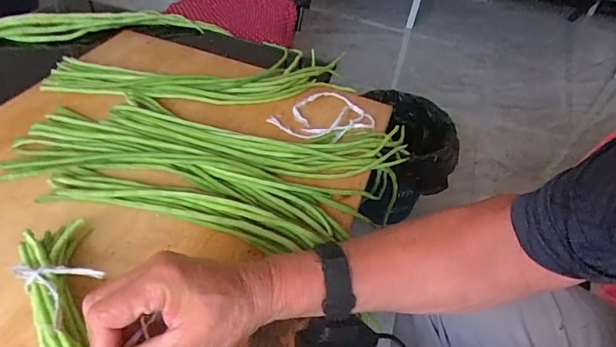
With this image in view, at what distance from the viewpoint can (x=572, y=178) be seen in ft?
0.997

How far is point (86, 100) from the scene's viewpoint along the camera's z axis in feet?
1.902

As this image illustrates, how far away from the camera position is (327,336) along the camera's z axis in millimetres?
339

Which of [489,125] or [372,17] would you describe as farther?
[372,17]

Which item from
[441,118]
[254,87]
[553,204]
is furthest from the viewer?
[441,118]

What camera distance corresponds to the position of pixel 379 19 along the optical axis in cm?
264.8

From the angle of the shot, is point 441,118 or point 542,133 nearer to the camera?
point 441,118

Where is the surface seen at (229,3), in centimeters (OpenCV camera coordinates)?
(-22.9, -49.6, 120.6)

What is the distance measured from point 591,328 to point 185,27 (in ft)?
2.574

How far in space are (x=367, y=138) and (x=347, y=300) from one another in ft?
0.965

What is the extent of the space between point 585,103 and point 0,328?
2.334 meters

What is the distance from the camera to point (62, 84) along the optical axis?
59.9 cm

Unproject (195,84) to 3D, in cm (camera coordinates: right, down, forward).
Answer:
(-16.5, -13.1, 60.7)

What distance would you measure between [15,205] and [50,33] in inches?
16.41

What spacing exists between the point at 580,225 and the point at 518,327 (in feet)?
0.528

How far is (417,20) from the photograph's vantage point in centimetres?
241.6

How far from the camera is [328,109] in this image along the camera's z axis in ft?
2.134

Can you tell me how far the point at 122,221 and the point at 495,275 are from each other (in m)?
0.372

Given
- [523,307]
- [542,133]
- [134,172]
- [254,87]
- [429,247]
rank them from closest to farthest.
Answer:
[429,247] → [523,307] → [134,172] → [254,87] → [542,133]

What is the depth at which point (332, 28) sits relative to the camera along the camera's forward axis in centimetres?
216.9

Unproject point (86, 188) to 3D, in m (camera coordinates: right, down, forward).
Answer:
(-0.245, 0.017, 0.458)

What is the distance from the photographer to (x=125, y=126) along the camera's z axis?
53.3 cm
